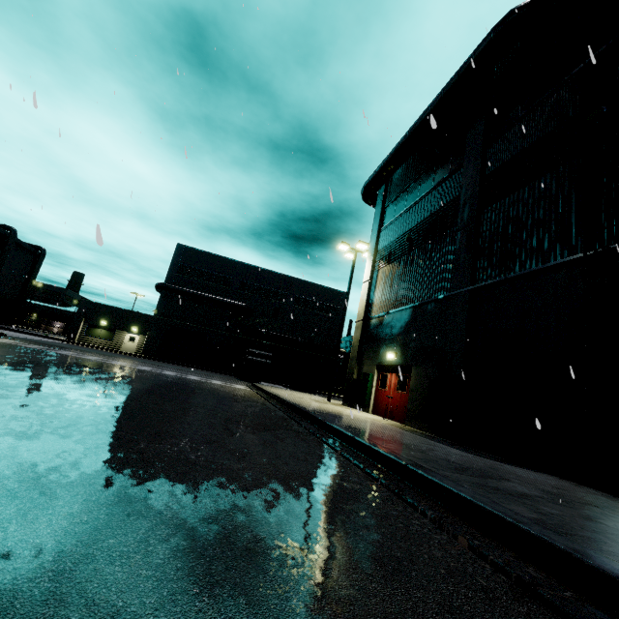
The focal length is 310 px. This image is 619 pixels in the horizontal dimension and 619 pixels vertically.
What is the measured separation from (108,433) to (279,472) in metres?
2.17

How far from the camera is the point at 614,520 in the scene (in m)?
3.65

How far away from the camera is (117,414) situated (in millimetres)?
4980

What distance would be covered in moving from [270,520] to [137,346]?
4085 cm

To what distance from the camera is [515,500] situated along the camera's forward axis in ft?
11.9

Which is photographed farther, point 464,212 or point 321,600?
point 464,212

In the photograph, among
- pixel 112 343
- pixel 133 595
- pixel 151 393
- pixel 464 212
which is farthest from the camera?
pixel 112 343

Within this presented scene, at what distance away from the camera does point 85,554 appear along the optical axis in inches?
64.3

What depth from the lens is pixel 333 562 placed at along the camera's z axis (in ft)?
6.71

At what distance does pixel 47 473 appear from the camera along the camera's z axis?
2.46 metres

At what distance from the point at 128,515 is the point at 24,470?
1.06 meters

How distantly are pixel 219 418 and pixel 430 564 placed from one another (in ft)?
16.9

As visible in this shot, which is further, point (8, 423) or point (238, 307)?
point (238, 307)

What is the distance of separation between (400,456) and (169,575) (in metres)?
4.02

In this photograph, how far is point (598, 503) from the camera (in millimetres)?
4504

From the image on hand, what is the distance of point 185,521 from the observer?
217cm

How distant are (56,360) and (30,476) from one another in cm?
1209

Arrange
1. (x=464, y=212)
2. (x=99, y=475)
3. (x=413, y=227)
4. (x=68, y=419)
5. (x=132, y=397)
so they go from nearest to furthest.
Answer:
(x=99, y=475) < (x=68, y=419) < (x=132, y=397) < (x=464, y=212) < (x=413, y=227)

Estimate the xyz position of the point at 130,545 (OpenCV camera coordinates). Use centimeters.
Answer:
(-103, 136, 178)

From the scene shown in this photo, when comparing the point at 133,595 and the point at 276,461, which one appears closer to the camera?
the point at 133,595

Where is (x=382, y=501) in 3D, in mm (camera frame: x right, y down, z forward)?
(816, 2144, 3457)

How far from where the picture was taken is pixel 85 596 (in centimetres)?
137

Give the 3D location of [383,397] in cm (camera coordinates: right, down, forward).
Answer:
(342, 404, 1430)
